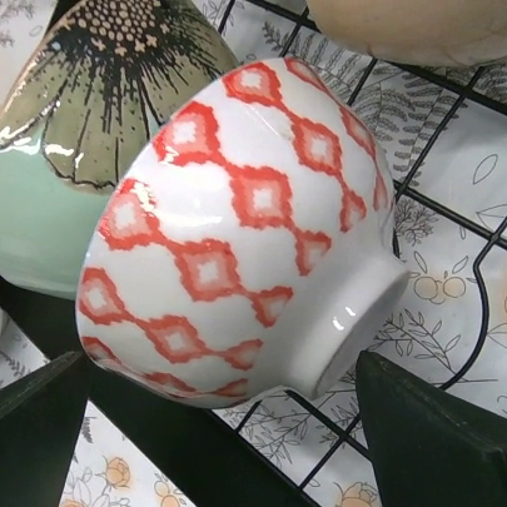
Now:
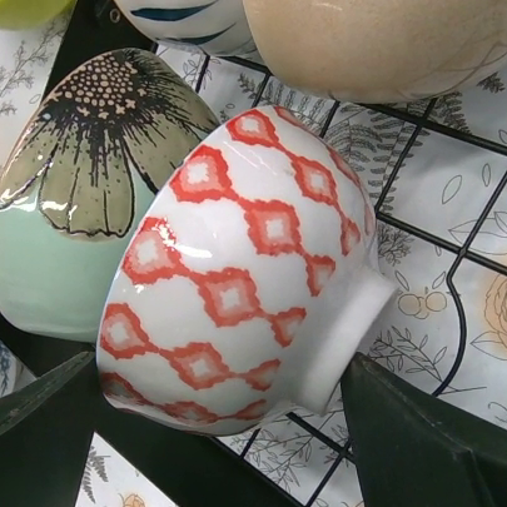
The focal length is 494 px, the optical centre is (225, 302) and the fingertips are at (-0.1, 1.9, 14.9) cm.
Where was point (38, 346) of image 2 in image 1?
[26, 300]
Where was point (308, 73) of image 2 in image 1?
[344, 24]
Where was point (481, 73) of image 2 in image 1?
out of view
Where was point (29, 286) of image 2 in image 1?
[23, 237]
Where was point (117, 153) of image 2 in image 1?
[133, 96]
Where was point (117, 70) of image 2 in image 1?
[138, 0]
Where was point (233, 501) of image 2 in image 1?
[226, 476]
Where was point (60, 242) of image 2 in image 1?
[63, 192]
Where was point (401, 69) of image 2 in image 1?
[450, 28]
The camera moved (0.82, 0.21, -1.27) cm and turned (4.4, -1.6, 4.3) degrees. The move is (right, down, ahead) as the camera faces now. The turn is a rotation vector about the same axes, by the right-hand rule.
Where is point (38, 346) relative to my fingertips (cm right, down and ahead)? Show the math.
Same point in image 1: (26, 300)
Lens distortion: small
With the camera's turn undone = (26, 300) rotated by (-4.4, 1.6, -4.3) degrees = (43, 352)
Parallax in y = 352 − 346 = 6 px, too small to triangulate
Estimated depth ≈ 23.6 cm
Right of the camera = (x − centre x) × depth ÷ focal length = (38 − 225) × 23.6 ÷ 494 = -8.9 cm
Down from the camera = (y − centre y) × depth ÷ focal length = (346 − 302) × 23.6 ÷ 494 = 2.1 cm
Offset = (right, down, depth) − fingertips = (-8.9, 2.1, 23.6) − (-0.1, 1.9, 14.9) = (-8.8, 0.2, 8.7) cm
Between the fingers? no
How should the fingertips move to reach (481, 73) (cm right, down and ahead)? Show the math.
Same point in image 1: out of view, so can't triangulate
Estimated depth ≈ 14.1 cm
Right of the camera = (x − centre x) × depth ÷ focal length = (481 − 225) × 14.1 ÷ 494 = 7.3 cm
Down from the camera = (y − centre y) × depth ÷ focal length = (73 − 302) × 14.1 ÷ 494 = -6.5 cm
Offset = (right, down, depth) − fingertips = (7.3, -6.5, 14.1) − (-0.1, 1.9, 14.9) = (7.4, -8.4, -0.8) cm
Between the fingers? no
